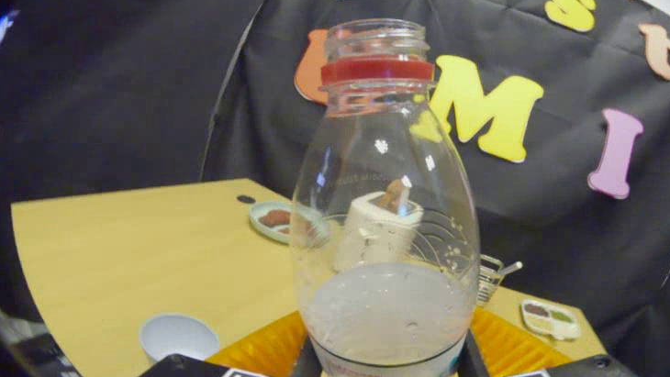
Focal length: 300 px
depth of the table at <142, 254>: 0.475 m.
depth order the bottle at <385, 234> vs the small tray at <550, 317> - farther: The small tray.
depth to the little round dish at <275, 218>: 0.783 m.
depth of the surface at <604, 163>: 0.609 m.
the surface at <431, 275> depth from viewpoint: 0.081 m.
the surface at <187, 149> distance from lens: 1.169 m.
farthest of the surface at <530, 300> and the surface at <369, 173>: The surface at <530, 300>.
